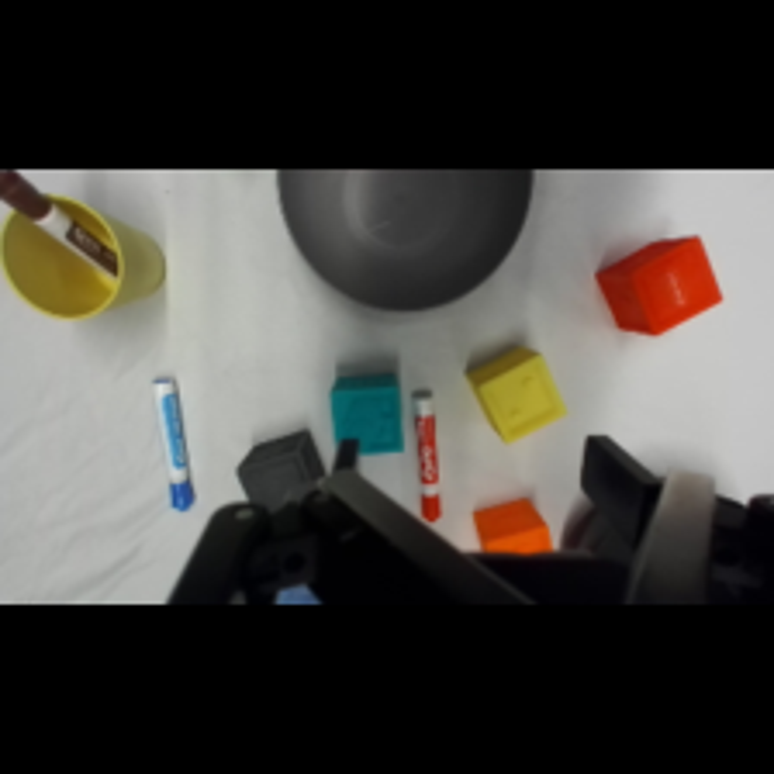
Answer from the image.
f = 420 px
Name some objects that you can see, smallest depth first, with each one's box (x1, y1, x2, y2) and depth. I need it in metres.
brown marker: [0, 169, 117, 280]; 0.237 m
yellow cup: [0, 197, 166, 321]; 0.302 m
red block: [598, 238, 722, 335]; 0.320 m
blue block: [332, 377, 404, 456]; 0.339 m
yellow block: [466, 349, 567, 442]; 0.339 m
black block: [238, 432, 325, 511]; 0.346 m
dark gray bowl: [280, 169, 532, 311]; 0.351 m
blue marker: [155, 380, 194, 511]; 0.370 m
red marker: [415, 394, 442, 522]; 0.376 m
orange block: [473, 501, 553, 556]; 0.385 m

